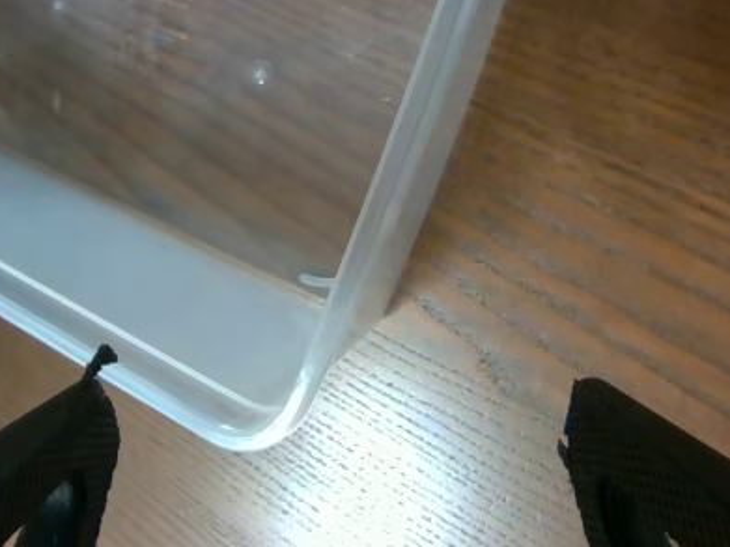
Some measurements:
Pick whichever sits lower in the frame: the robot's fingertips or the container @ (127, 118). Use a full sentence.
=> In the frame, the robot's fingertips appear lower than the container @ (127, 118).
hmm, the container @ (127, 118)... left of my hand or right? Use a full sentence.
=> The lateral correction needed for the container is to the left.
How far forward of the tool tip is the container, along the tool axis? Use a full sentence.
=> The axial distance from the jaws to the container is 7.9 inches.
